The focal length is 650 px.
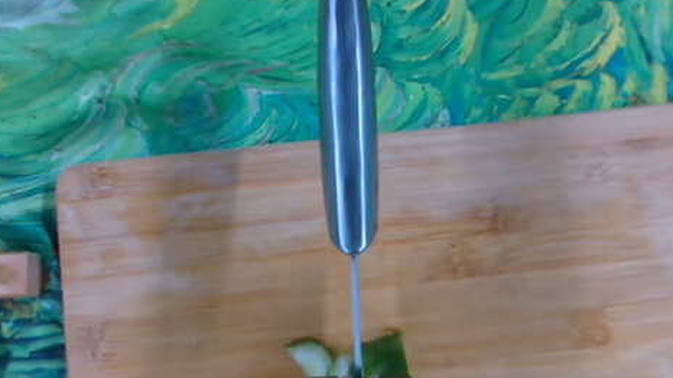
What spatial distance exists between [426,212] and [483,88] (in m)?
0.080

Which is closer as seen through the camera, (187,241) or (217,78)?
(187,241)

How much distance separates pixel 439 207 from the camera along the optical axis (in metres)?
0.336

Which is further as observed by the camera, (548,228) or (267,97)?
(267,97)

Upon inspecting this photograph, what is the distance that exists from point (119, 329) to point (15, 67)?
156 mm

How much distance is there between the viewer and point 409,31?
368 millimetres

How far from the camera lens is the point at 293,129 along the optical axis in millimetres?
360

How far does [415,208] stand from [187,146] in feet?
0.421

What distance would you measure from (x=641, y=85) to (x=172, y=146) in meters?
0.261

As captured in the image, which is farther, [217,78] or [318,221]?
[217,78]

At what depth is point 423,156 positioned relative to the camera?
0.341m

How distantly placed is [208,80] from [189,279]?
0.109 meters

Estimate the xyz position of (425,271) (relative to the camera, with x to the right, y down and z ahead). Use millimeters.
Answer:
(46, 43, 332)

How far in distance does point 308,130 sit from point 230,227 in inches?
2.70

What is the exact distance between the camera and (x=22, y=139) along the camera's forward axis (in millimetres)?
359

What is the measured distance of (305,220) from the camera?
33.7cm

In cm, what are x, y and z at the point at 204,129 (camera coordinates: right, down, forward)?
(-7.2, -3.2, 36.0)

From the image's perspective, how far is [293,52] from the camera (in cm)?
36.7

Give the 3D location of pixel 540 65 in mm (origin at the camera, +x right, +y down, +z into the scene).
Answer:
(114, -69, 362)

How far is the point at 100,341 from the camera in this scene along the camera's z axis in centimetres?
33.1

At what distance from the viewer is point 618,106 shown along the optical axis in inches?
14.04
